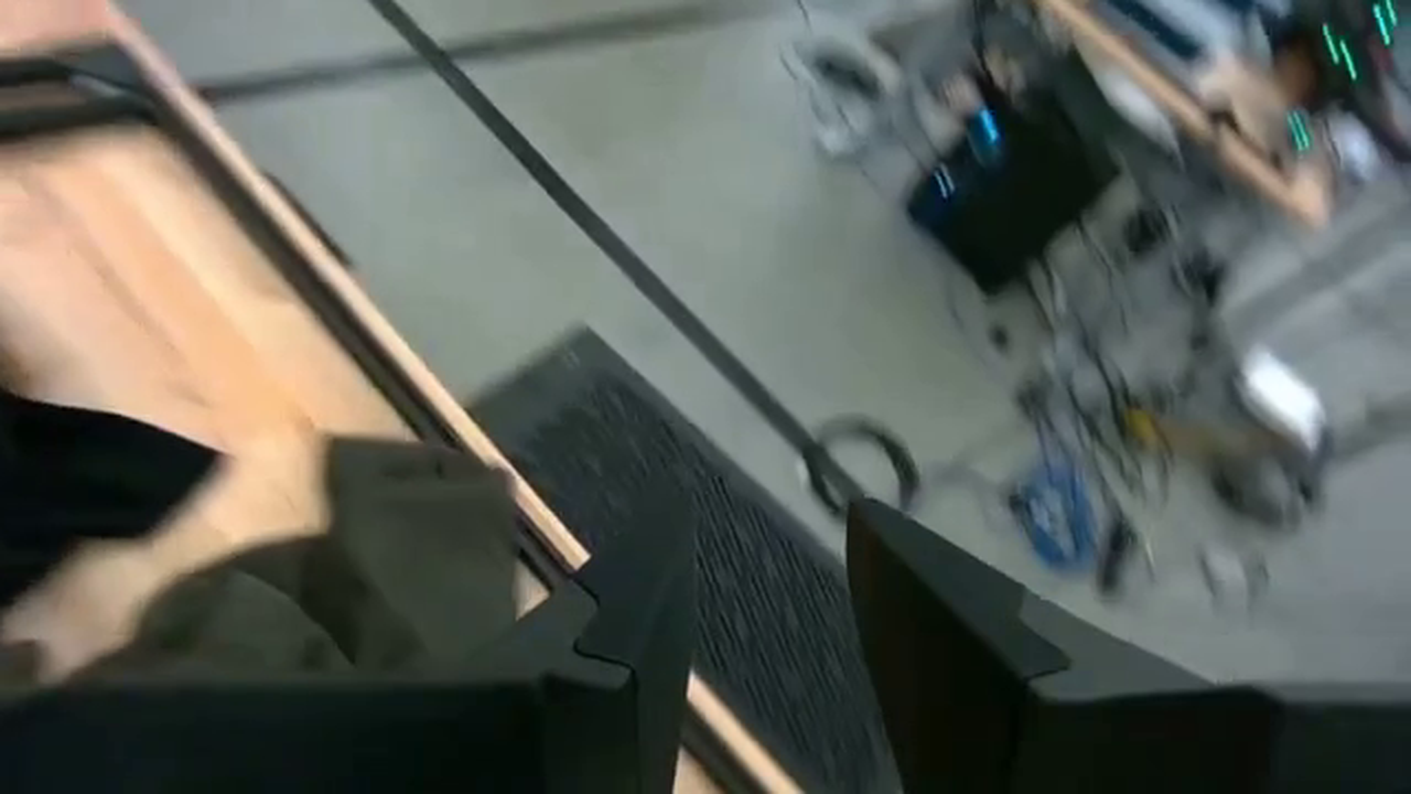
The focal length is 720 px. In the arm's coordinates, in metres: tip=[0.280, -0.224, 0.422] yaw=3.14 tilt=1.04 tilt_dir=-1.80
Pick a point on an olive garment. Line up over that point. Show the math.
Olive garment: pixel (378, 550)
Going straight down, the gripper lands: below the image
Offset right in the image ≈ -0.093 m
Offset up in the image ≈ 0.141 m
Image right, in the arm's axes = (cos(yaw), sin(yaw)) = (cos(3.14), sin(3.14)) = (-1.000, 0.002)
Image up, in the arm's axes = (-sin(yaw), cos(yaw)) = (-0.002, -1.000)
Move = offset right · image right + offset up · image up = -0.093 · (-1.000, 0.002) + 0.141 · (-0.002, -1.000) = (0.093, -0.141) m
Target = tip + move = (0.280, -0.224) + (0.093, -0.141) = (0.373, -0.365) m
Length of the move = √(0.093² + (-0.141)²) = 0.169 m
Lined up before moving (within 0.02 m)? 0.169 ≥ 0.02, so no
